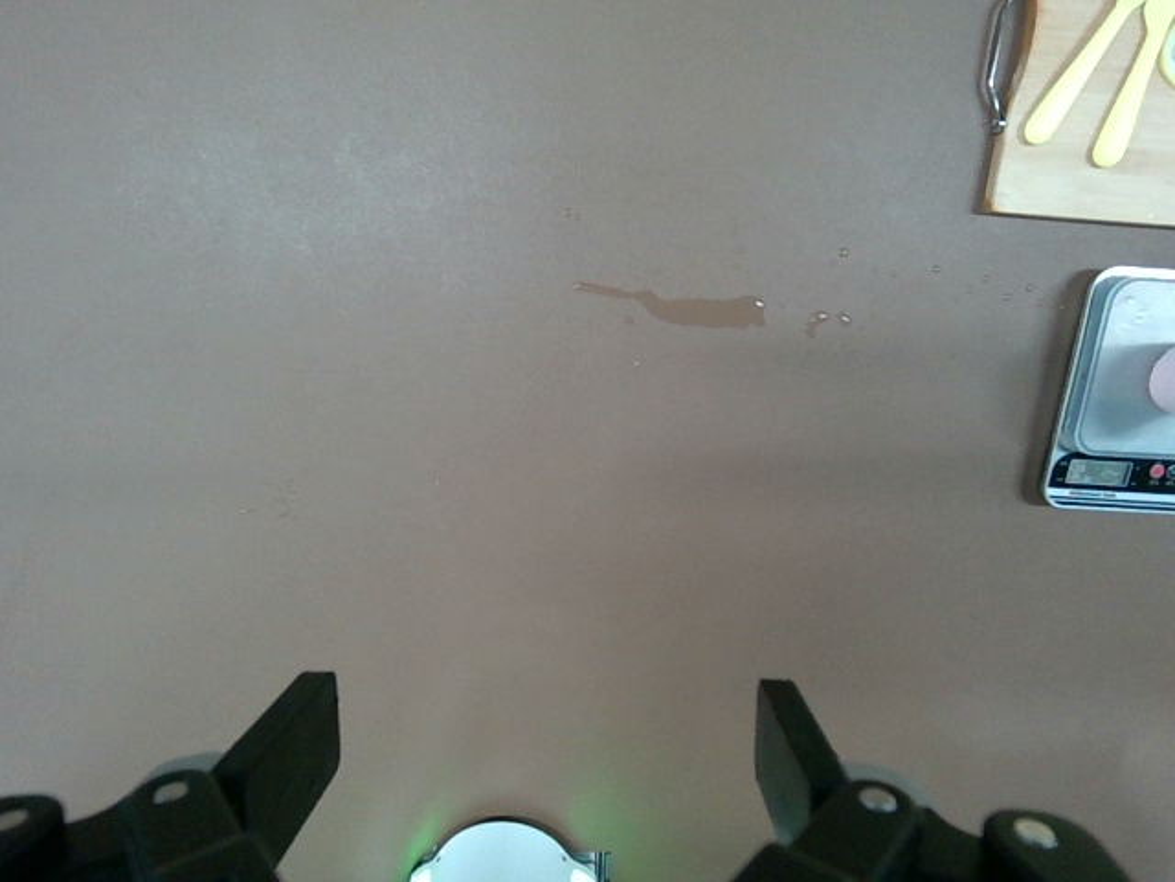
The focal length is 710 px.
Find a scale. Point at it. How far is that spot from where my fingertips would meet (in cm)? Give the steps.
Where the fingertips would meet: at (548, 718), depth ≈ 16.4 cm
Scale: at (1111, 454), depth ≈ 58.6 cm
Forward = object depth - fingertip depth = 58.6 - 16.4 = 42.2 cm
Right of the fingertips ≈ 44.2 cm
Down from the fingertips ≈ -5.7 cm
Straight-line distance = √(forward² + right² + down²) = √(42.2² + 44.2² + (-5.7)²) = 61.4 cm
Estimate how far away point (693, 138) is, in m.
0.552
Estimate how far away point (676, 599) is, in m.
0.653
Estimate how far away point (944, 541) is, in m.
0.644
